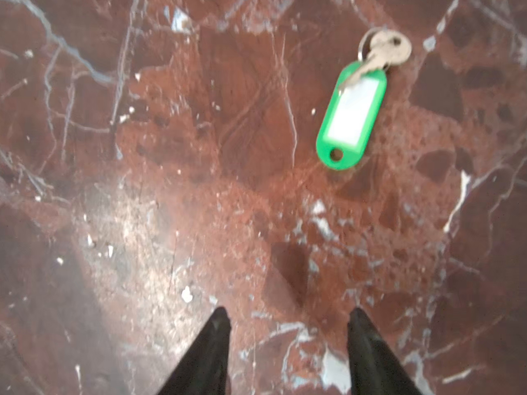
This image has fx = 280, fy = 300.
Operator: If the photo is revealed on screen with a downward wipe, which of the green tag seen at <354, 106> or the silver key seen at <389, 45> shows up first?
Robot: the silver key
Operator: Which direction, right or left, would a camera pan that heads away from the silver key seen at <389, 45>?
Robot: left
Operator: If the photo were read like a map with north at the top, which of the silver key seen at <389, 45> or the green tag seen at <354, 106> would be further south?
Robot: the green tag
